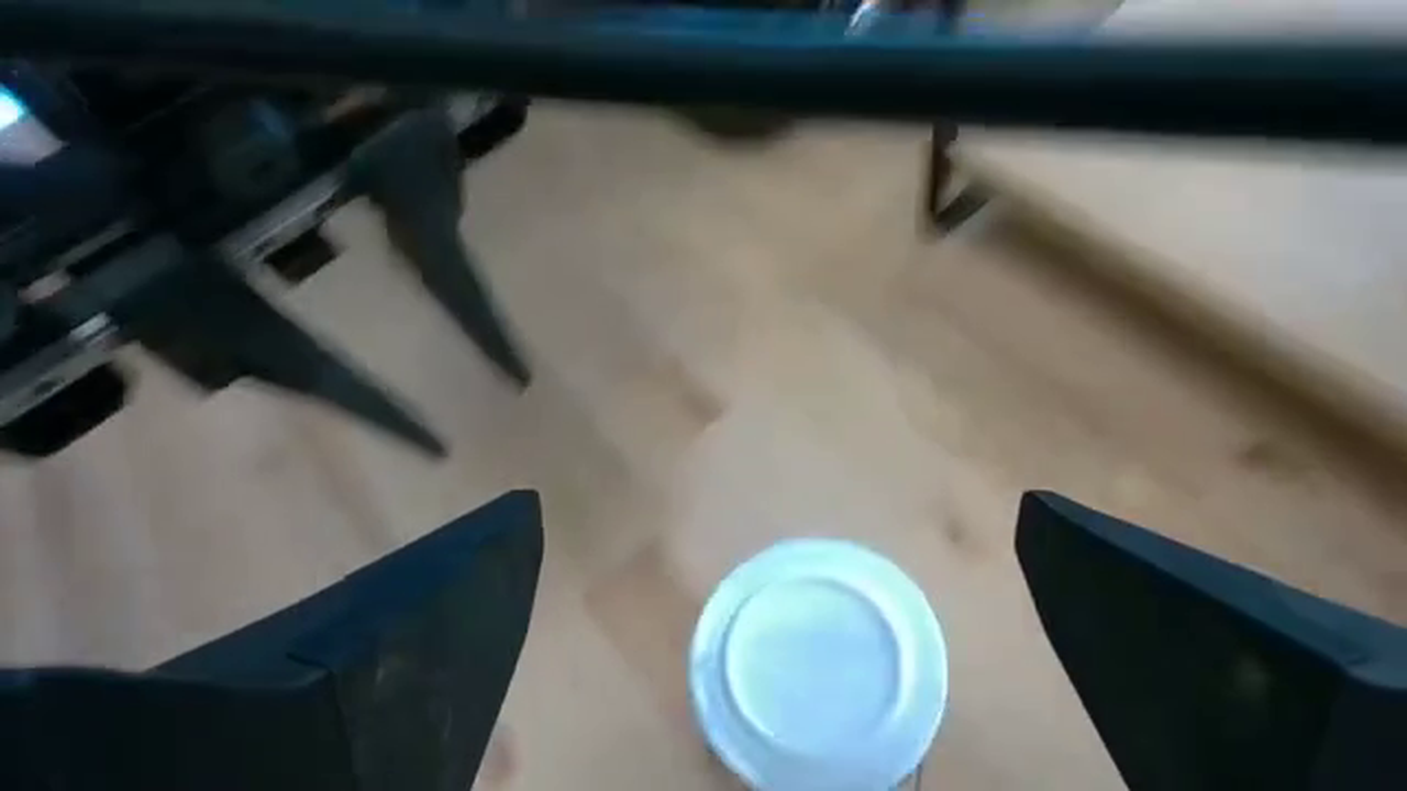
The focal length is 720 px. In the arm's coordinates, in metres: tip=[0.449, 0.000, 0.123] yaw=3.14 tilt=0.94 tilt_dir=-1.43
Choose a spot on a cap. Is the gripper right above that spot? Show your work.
Cap: pixel (818, 662)
Where the gripper would land: (797, 577)
Gap right in the picture ≈ 0.003 m
Gap up in the picture ≈ -0.016 m
Picture right, in the arm's axes = (cos(yaw), sin(yaw)) = (cos(3.14), sin(3.14)) = (-1.000, 0.002)
Picture up, in the arm's axes = (-sin(yaw), cos(yaw)) = (-0.002, -1.000)
Move = gap right * picture right + gap up * picture up = 0.003 * (-1.000, 0.002) + (-0.016) * (-0.002, -1.000) = (-0.003, 0.016) m
Target = tip + move = (0.449, 0.000) + (-0.003, 0.016) = (0.446, 0.016) m
Length of the move = sqrt((-0.003)^2 + 0.016^2) = 0.016 m
Lined up (within 0.02 m)? 0.016 < 0.02, so yes
